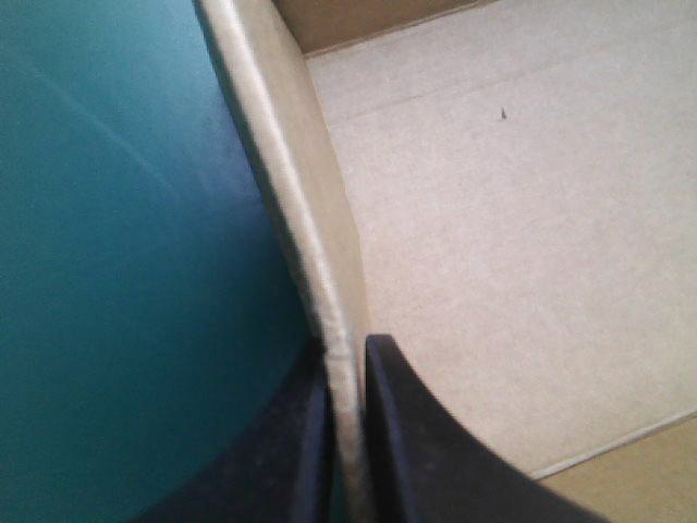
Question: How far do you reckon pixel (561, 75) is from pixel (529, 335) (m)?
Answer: Looks like 0.101 metres.

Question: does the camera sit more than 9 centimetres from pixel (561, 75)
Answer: Yes

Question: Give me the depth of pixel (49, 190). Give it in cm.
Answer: Somewhere near 18.4 centimetres.

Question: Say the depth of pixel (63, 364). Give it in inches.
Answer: The camera is 7.3 inches from pixel (63, 364).

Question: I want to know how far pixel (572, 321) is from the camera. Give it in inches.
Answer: Looks like 8.5 inches.

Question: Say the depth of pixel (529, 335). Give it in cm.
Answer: Somewhere near 21.3 centimetres.

